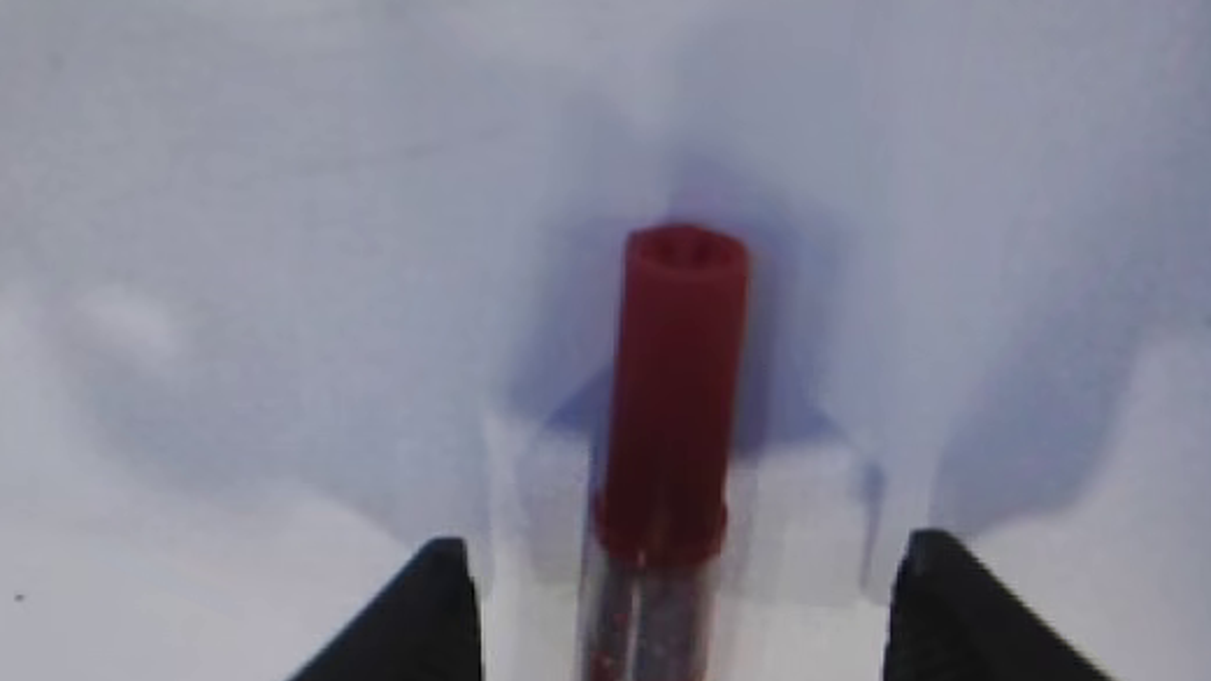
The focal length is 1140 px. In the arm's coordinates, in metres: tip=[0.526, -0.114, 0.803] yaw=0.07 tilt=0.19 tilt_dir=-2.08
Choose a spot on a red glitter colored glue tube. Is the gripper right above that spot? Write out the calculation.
Red glitter colored glue tube: at (656, 607)
Going straight down, the gripper lands at: (677, 568)
Offset right in the picture ≈ -0.002 m
Offset up in the picture ≈ 0.001 m
Picture right, in the arm's axes = (cos(yaw), sin(yaw)) = (cos(0.07), sin(0.07)) = (0.998, 0.070)
Picture up, in the arm's axes = (-sin(yaw), cos(yaw)) = (-0.070, 0.998)
Move = offset right × picture right + offset up × picture up = -0.002 × (0.998, 0.070) + 0.001 × (-0.070, 0.998) = (-0.002, 0.001) m
Goal = tip + move = (0.526, -0.114) + (-0.002, 0.001) = (0.524, -0.113) m
Length of the move = √((-0.002)² + 0.001²) = 0.002 m
Lined up (within 0.02 m)? 0.002 < 0.02, so yes
